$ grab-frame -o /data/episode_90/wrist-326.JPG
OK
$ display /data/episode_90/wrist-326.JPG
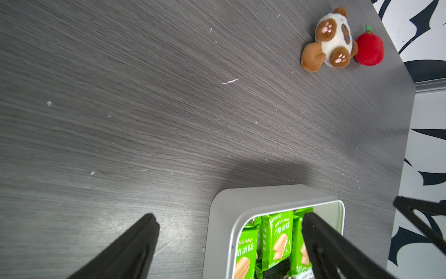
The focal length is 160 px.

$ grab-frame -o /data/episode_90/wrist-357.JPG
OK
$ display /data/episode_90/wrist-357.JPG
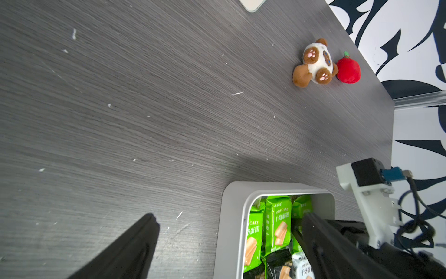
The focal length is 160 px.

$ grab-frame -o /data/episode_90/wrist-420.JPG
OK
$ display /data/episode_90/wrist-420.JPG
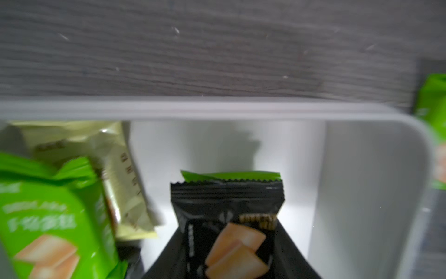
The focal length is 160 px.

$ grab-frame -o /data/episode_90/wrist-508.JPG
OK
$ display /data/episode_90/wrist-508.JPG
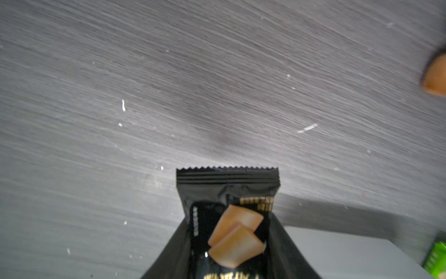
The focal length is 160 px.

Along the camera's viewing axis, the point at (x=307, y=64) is 15 cm out.
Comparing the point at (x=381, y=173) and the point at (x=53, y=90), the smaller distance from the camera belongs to the point at (x=53, y=90).
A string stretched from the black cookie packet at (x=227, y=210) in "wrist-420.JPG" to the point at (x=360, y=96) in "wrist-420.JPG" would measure 11 cm.
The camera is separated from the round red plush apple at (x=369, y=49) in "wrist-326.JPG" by 31 cm.
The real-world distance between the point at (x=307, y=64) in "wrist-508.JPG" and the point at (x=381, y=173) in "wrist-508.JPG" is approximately 16 cm.
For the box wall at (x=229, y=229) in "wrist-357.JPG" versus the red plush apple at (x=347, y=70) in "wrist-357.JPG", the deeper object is the red plush apple.
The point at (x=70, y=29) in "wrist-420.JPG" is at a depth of 8 cm.
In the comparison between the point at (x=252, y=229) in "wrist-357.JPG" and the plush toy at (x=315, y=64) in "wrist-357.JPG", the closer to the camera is the point at (x=252, y=229) in "wrist-357.JPG".
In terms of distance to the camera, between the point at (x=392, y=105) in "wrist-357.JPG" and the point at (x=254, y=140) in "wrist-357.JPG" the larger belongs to the point at (x=392, y=105) in "wrist-357.JPG".
